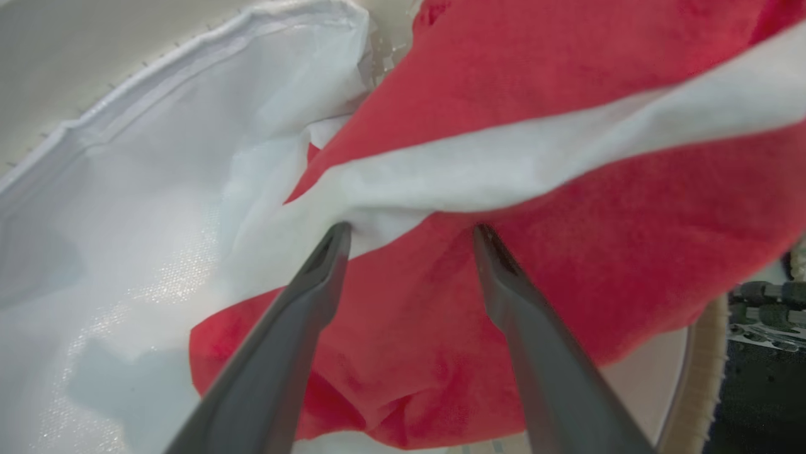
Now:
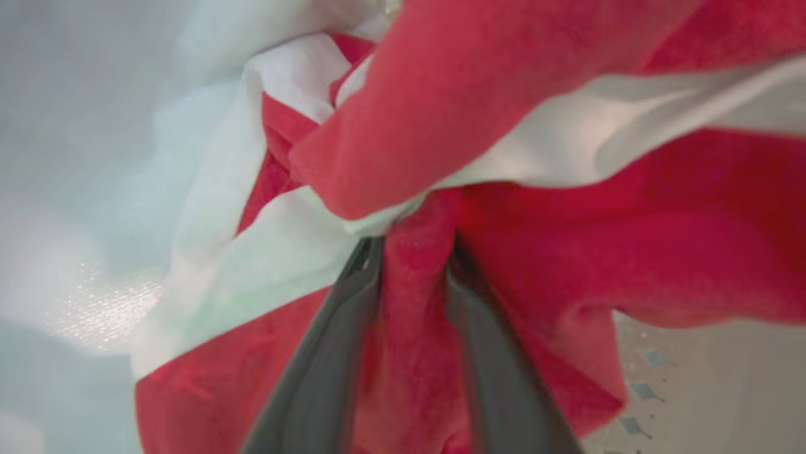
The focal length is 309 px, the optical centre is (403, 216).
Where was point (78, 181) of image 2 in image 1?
[174, 190]
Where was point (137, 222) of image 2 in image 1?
[201, 222]
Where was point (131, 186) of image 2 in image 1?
[203, 197]
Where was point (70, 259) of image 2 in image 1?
[156, 240]
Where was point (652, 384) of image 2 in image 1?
hidden
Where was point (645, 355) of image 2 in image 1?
hidden
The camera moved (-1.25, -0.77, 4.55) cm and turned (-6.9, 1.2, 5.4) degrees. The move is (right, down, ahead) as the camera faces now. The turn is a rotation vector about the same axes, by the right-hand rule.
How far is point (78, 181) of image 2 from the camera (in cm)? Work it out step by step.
Same point in image 1: (174, 190)
Lens distortion: too large to triangulate
Depth ≈ 8.2 cm
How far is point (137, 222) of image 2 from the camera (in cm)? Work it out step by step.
Same point in image 1: (201, 222)
Lens distortion: too large to triangulate
Depth ≈ 9.9 cm
